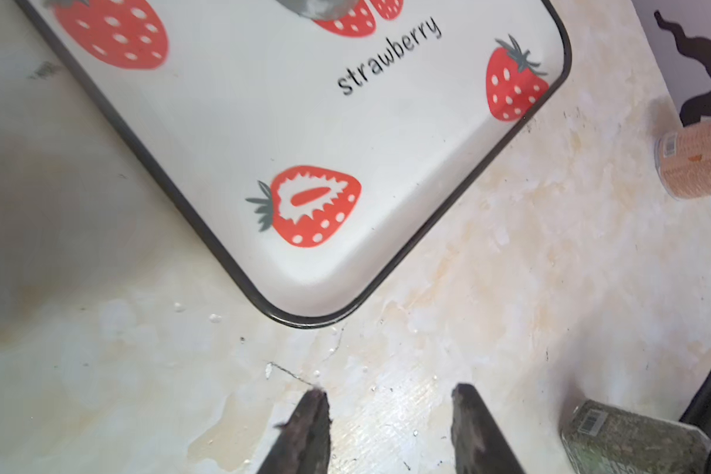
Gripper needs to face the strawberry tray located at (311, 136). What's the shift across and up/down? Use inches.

1.8 to the left / 0.2 up

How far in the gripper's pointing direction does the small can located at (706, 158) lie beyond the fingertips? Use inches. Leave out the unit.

11.8

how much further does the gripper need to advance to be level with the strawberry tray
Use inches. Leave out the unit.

6.9

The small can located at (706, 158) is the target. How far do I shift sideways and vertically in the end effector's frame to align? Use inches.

12.8 to the right / 2.5 down

